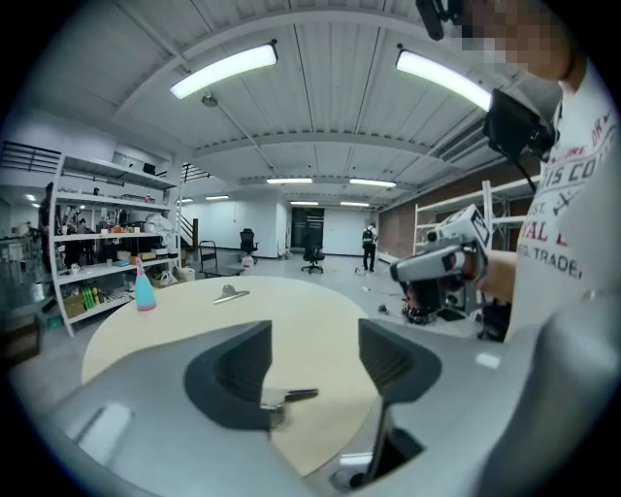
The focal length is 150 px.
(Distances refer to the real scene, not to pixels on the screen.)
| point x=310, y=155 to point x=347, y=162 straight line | 0.90 m |
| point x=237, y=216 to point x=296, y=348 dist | 5.58 m |
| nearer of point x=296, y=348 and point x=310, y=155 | Point x=296, y=348 |
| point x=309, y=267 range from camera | 4.19 m |
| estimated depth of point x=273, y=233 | 5.03 m |
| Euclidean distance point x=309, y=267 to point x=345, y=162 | 2.94 m |
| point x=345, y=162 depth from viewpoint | 3.16 m |
